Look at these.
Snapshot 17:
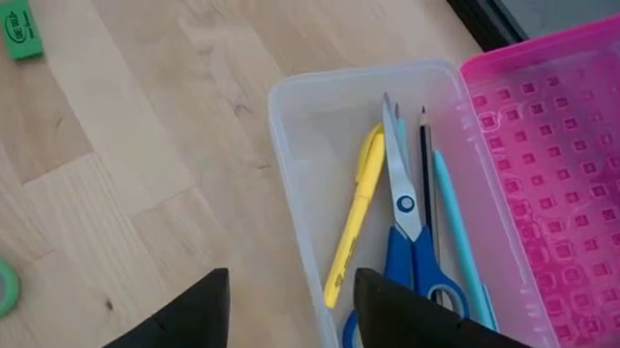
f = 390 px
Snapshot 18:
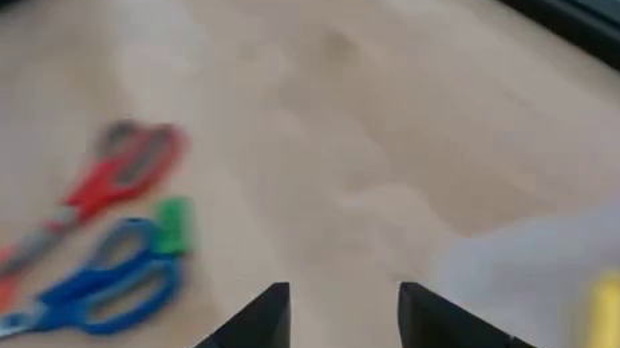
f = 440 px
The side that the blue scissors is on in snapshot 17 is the right.
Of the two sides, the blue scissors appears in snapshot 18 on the left.
